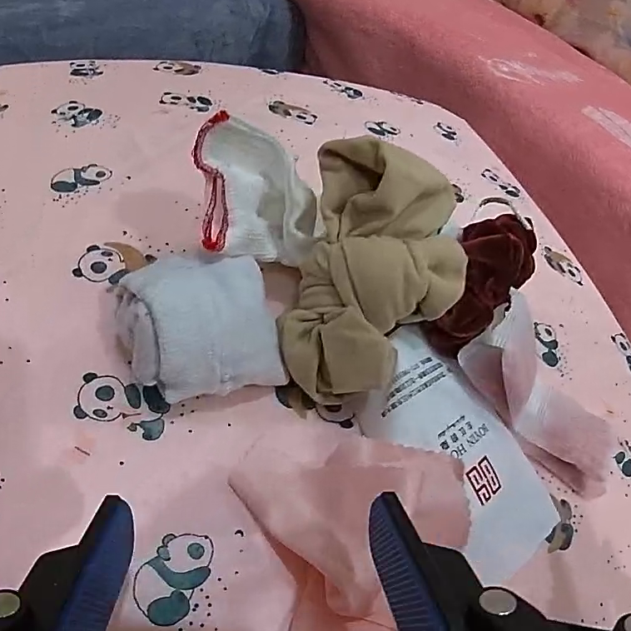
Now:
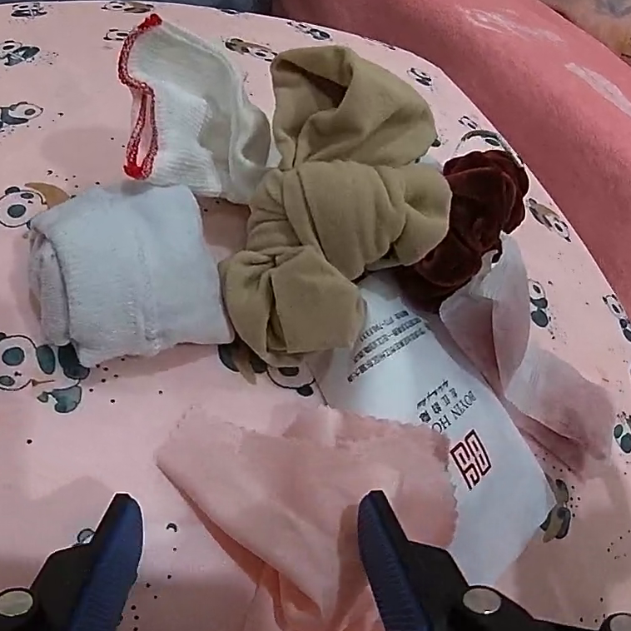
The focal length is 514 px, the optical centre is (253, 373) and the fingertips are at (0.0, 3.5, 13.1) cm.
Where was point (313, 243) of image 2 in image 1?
[354, 304]
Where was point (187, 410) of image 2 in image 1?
[255, 441]
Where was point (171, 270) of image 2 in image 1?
[240, 326]
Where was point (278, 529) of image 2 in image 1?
[320, 536]
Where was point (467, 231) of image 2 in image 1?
[480, 290]
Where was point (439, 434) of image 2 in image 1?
[456, 460]
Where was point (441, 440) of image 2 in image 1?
[458, 464]
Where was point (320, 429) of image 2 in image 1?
[357, 456]
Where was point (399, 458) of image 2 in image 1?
[422, 479]
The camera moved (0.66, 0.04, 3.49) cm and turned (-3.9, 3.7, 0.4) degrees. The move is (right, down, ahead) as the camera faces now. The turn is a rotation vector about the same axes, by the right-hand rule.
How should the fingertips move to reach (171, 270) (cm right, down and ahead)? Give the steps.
In image 1: (240, 326)
Lens distortion: small
With the camera's turn undone = (240, 326) rotated by (3.9, -3.7, -0.4) degrees = (206, 290)
Disparity in x = 206 - 171 = 35 px
Pixels from centre = 206 - 253 = -47 px
Depth = (focal length * move right - pixels from centre * move ahead) / disparity = (514 * 0.66 - (-47) * 3.49) / 35 = (339.24 - (-164.03)) / 35 = 503.27 / 35 = 14.4 cm
Right of the camera = (x - centre x) * depth / focal length = (171 - 253) * 14.4 / 514 = -2.3 cm
Down from the camera = (y - centre y) * depth / focal length = (270 - 373) * 14.4 / 514 = -2.9 cm
Offset = (right, down, depth) - fingertips = (-2.3, -2.9, 14.4) - (0.0, 3.5, 13.1) = (-2.3, -6.4, 1.3) cm
Would the fingertips close on that exact spot? no
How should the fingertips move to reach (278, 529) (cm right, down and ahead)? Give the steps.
In image 1: (320, 536)
Lens distortion: too large to triangulate
Depth ~ 12.5 cm
Right of the camera = (x - centre x) * depth / focal length = (278 - 253) * 12.5 / 514 = 0.6 cm
Down from the camera = (y - centre y) * depth / focal length = (529 - 373) * 12.5 / 514 = 3.8 cm
Offset = (right, down, depth) - fingertips = (0.6, 3.8, 12.5) - (0.0, 3.5, 13.1) = (0.6, 0.3, -0.6) cm
Would the fingertips close on that exact spot? yes
